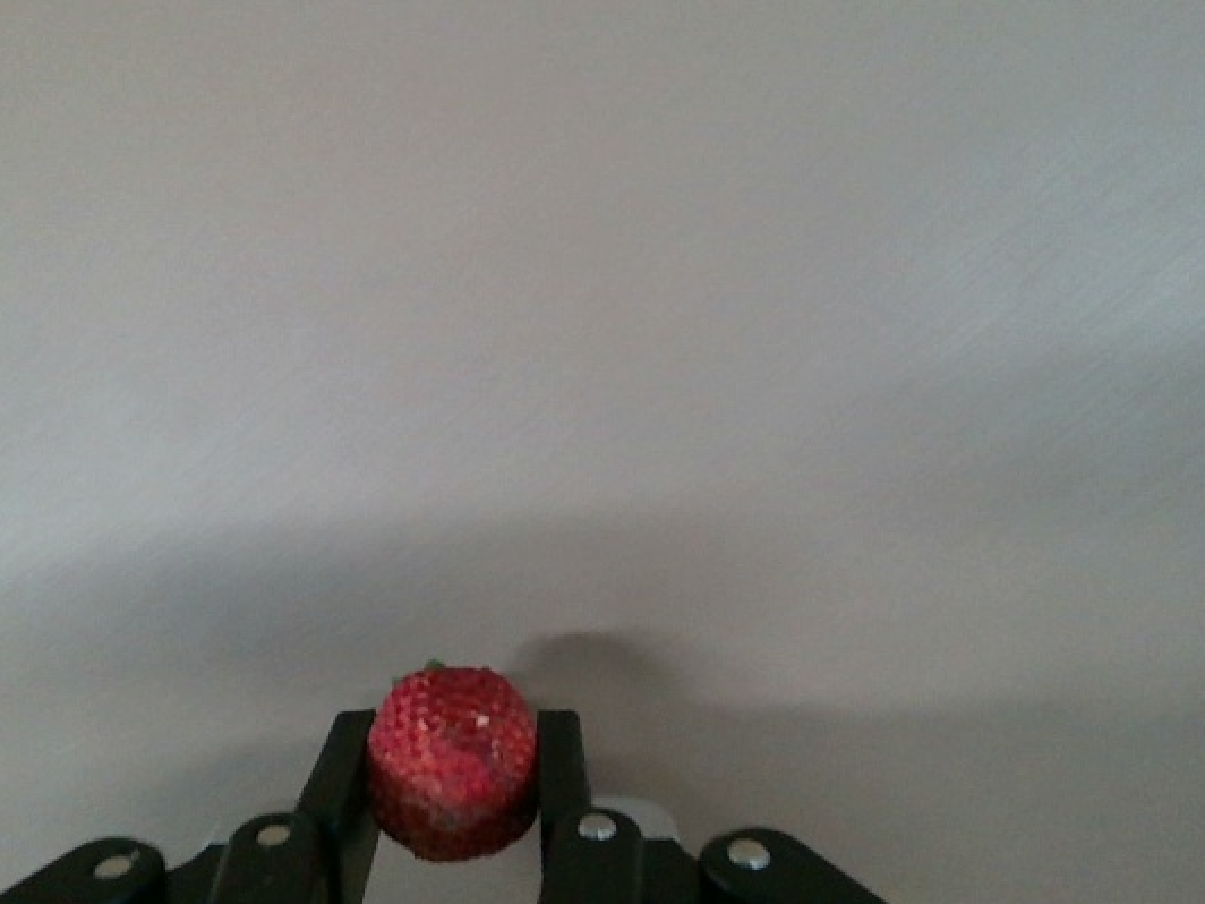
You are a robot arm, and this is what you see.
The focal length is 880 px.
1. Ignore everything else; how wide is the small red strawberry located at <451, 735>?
Approx. 27 mm
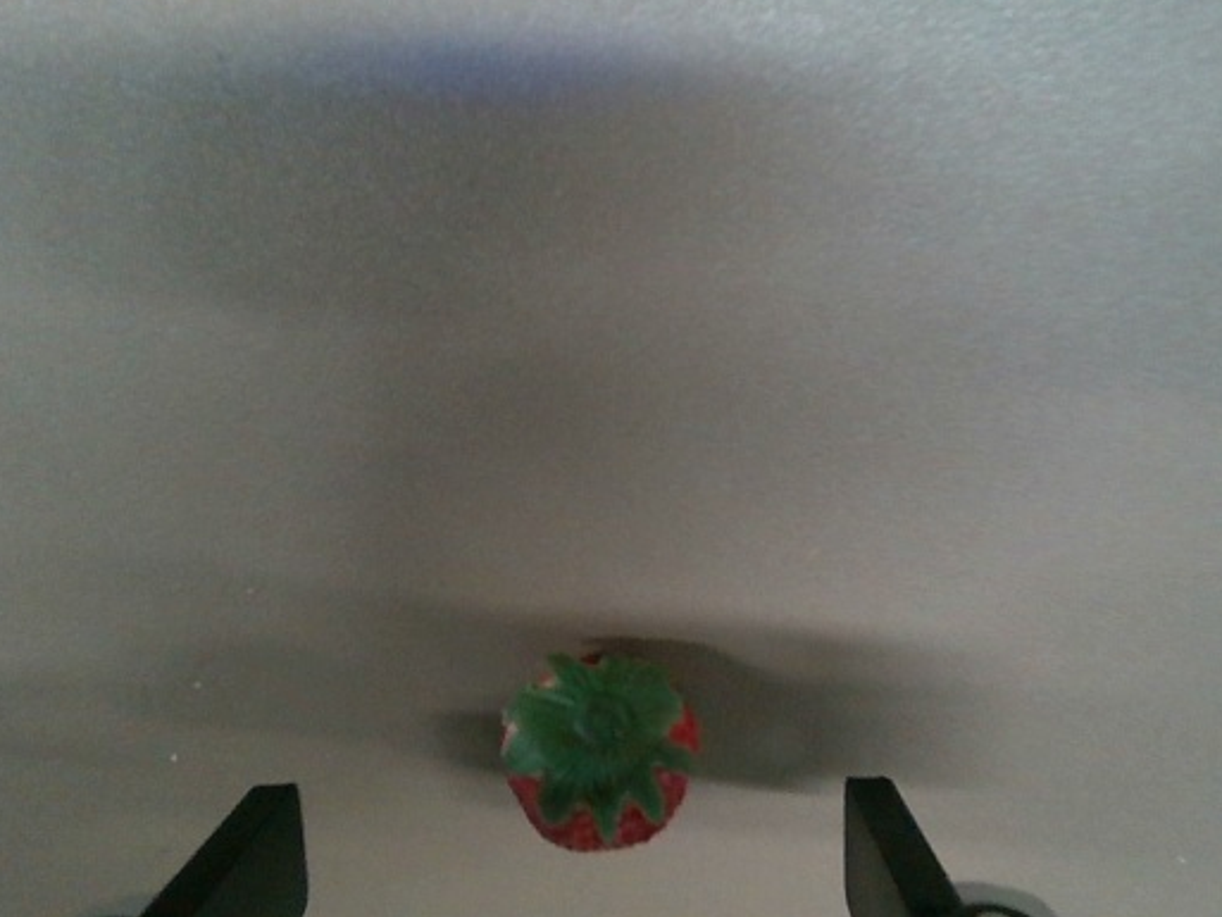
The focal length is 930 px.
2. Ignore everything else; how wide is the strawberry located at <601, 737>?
Approx. 29 mm
